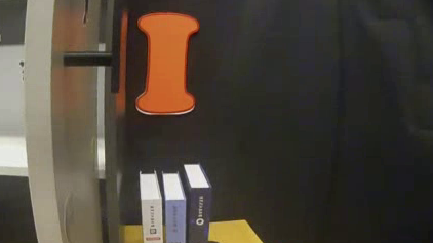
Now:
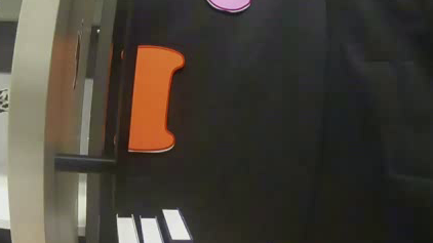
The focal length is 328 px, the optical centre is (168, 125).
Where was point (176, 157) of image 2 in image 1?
[196, 116]
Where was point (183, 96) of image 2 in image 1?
[199, 59]
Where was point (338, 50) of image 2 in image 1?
[349, 11]
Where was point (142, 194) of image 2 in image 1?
[162, 152]
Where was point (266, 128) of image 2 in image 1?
[284, 89]
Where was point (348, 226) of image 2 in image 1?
[371, 185]
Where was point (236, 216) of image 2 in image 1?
[260, 178]
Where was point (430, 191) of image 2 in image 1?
out of view
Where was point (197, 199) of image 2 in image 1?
[220, 161]
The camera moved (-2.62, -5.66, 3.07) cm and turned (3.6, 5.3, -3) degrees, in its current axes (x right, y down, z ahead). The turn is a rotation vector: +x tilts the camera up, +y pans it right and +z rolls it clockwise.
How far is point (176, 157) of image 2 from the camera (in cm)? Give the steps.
Same point in image 1: (196, 116)
Lens distortion: too large to triangulate
Depth by eye ≈ 89.4 cm
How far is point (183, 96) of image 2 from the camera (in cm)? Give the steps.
Same point in image 1: (199, 59)
Lens distortion: too large to triangulate
Depth by eye ≈ 88.0 cm
